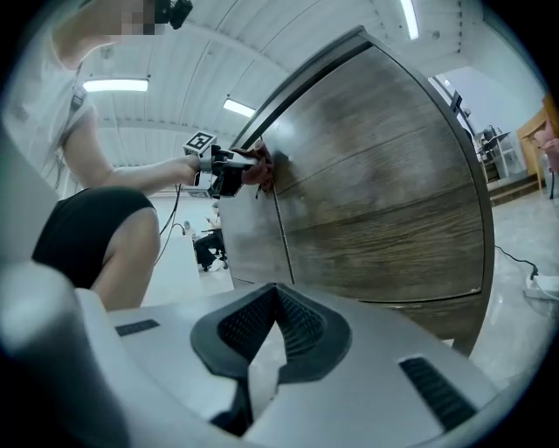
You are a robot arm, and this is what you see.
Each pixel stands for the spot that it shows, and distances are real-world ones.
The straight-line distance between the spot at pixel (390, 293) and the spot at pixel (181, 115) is 3408 mm.
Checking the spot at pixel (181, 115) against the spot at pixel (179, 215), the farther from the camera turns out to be the spot at pixel (179, 215).
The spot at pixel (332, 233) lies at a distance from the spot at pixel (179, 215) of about 5243 mm.
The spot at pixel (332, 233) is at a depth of 234 mm.
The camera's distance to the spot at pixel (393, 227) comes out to 158 mm.
